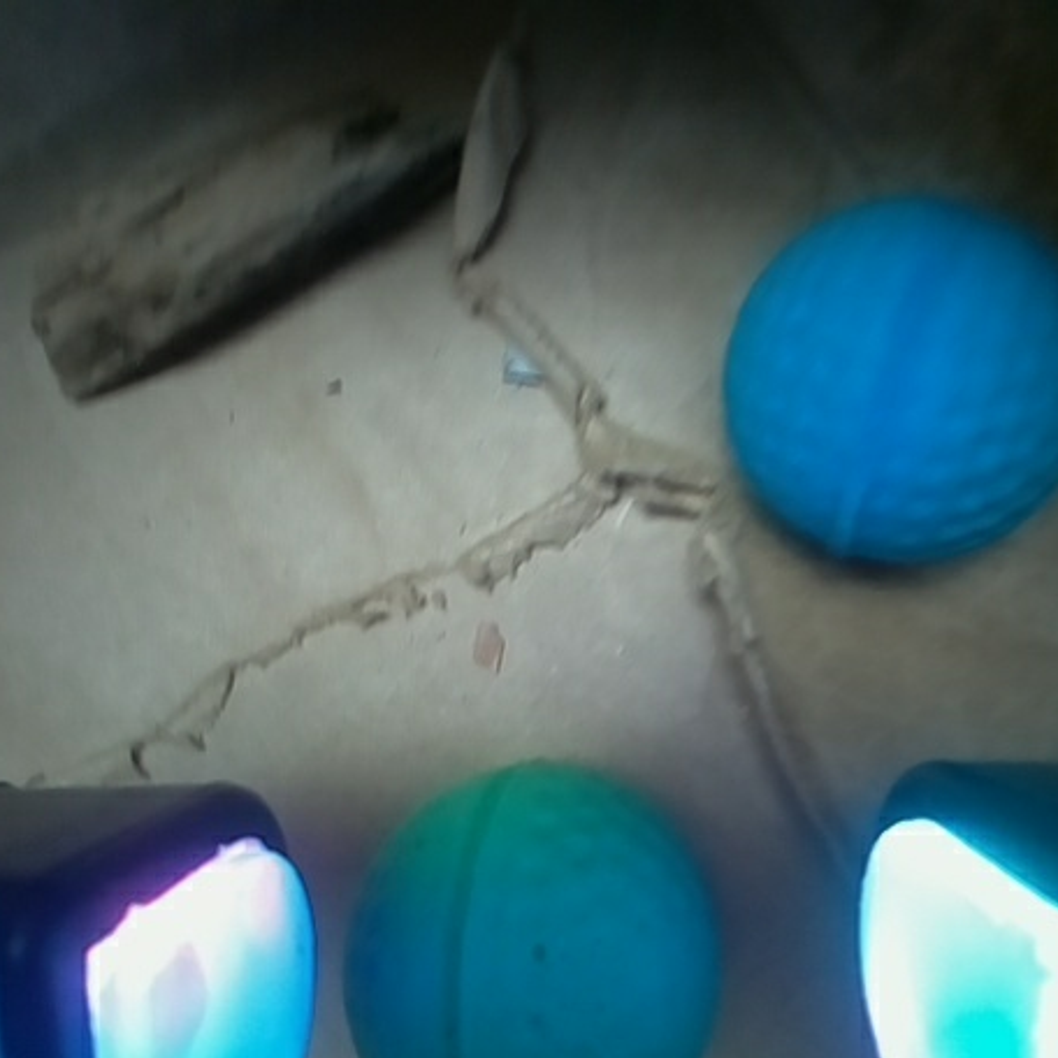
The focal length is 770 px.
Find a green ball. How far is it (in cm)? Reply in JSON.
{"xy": [532, 940], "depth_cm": 6.9}
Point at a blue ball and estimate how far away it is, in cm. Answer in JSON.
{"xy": [912, 381], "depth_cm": 7.6}
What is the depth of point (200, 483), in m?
0.107
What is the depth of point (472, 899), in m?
0.070
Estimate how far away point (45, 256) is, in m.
0.104
